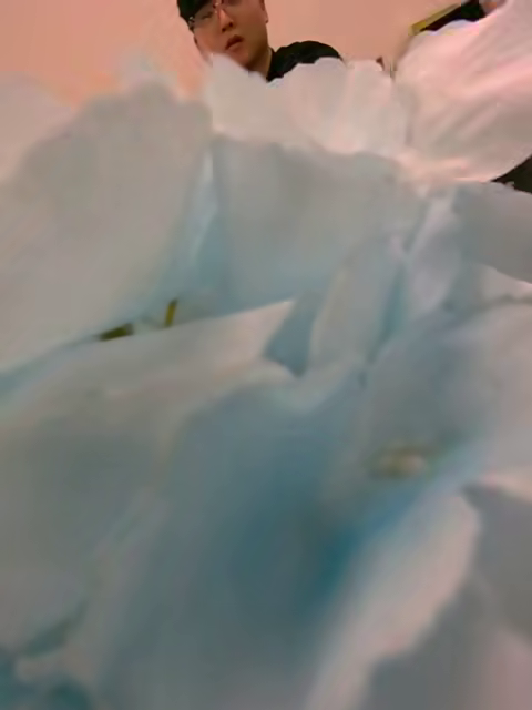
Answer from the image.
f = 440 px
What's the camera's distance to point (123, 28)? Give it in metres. about 1.68 m
